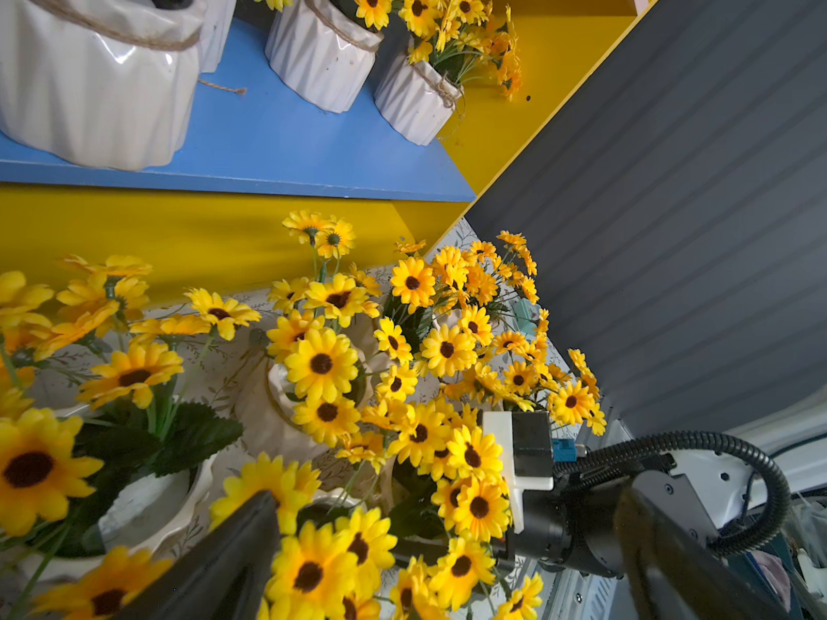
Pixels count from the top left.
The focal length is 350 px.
Suppose a robot drags the white sunflower pot at x=89, y=95 a little to the left. Relative to the image, is that toward the centre or away from the centre? -> away from the centre
Does the part of the blue board at x=264, y=145 lie within pixel columns width / 2 to width? -> no
